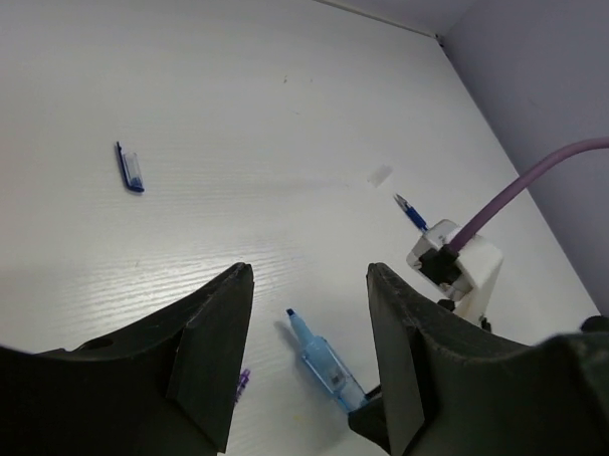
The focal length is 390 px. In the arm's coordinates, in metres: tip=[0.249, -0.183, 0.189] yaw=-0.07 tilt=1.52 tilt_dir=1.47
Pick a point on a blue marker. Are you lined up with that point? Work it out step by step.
Blue marker: pixel (320, 357)
Going straight down, the gripper lands at: (189, 377)
Error right in the image ≈ 0.098 m
Error up in the image ≈ 0.026 m
Image right, in the arm's axes = (cos(yaw), sin(yaw)) = (cos(-0.07), sin(-0.07)) = (0.998, -0.070)
Image up, in the arm's axes = (-sin(yaw), cos(yaw)) = (0.070, 0.998)
Move = error right · image right + error up · image up = 0.098 · (0.998, -0.070) + 0.026 · (0.070, 0.998) = (0.100, 0.019) m
Goal = tip + move = (0.249, -0.183) + (0.100, 0.019) = (0.349, -0.164) m
Distance to move = √(0.100² + 0.019²) = 0.102 m
Lined up (within 0.02 m)? 0.102 ≥ 0.02, so no
